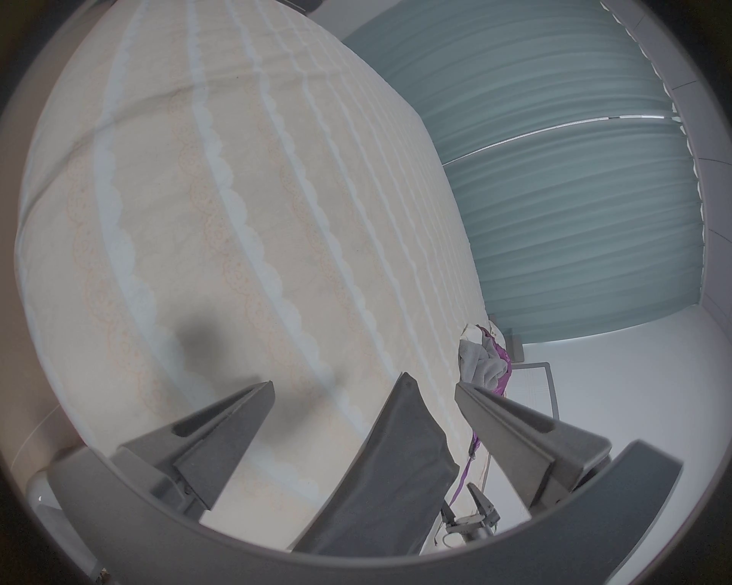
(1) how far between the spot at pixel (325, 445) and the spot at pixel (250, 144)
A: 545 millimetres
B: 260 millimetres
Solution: B
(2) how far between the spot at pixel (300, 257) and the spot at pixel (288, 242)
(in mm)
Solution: 16 millimetres
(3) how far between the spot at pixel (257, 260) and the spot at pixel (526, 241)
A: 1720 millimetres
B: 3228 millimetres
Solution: A
